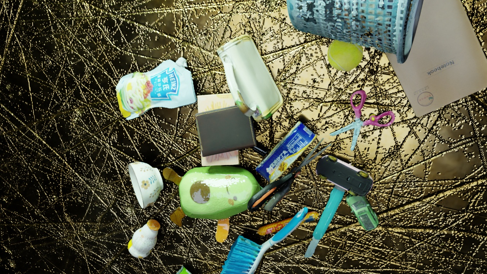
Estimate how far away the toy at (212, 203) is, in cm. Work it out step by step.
Edge pixels: (163, 177), (255, 178)
Real span ~ 21.3 cm
Span in the image = sqrt((255 - 163)**2 + (178 - 177)**2) = 92 px
Focal length ~ 350 px
Depth = focal length * real span / span in the image = 350 * 21.3 / 92 = 81.0 cm
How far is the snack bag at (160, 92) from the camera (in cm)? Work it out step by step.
Edge pixels: (117, 97), (192, 78)
Real span ~ 17.6 cm
Span in the image = sqrt((192 - 117)**2 + (97 - 78)**2) = 77 px
Depth = focal length * real span / span in the image = 350 * 17.6 / 77 = 80.0 cm
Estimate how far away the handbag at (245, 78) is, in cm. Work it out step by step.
Edge pixels: (228, 41), (268, 118)
Real span ~ 16.6 cm
Span in the image = sqrt((268 - 228)**2 + (118 - 41)**2) = 87 px
Depth = focal length * real span / span in the image = 350 * 16.6 / 87 = 66.8 cm
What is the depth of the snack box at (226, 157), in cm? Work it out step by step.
Edge pixels: (215, 94), (220, 165)
Real span ~ 15.7 cm
Span in the image = sqrt((220 - 215)**2 + (165 - 94)**2) = 71 px
Depth = focal length * real span / span in the image = 350 * 15.7 / 71 = 77.4 cm
